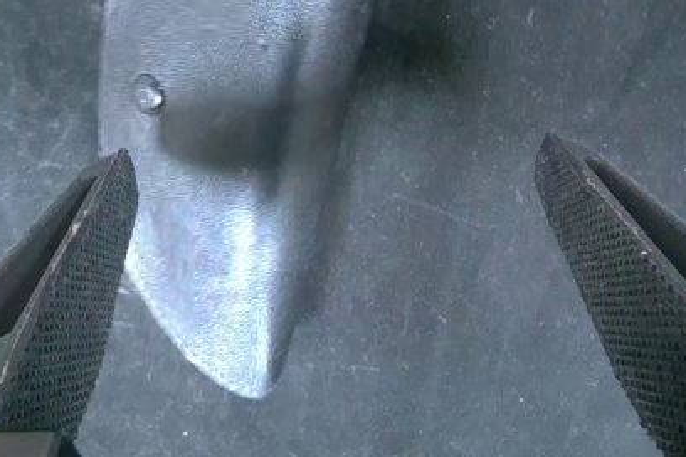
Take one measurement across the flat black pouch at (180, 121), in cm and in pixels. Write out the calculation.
True size ≈ 6.3 cm
Opposite edges: (97, 111), (333, 141)
Size in the image = √((333 - 97)² + (141 - 111)²) = 238 px
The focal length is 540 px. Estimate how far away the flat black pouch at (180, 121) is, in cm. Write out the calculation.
Distance = focal length · true size / size in the image = 540 · 6.3 / 238 = 14.3 cm
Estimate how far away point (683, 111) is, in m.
0.16
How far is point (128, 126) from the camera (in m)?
0.14
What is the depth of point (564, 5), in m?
0.15
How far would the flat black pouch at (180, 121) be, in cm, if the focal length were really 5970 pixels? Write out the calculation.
Distance = focal length · true size / size in the image = 5970 · 6.3 / 238 = 158.0 cm
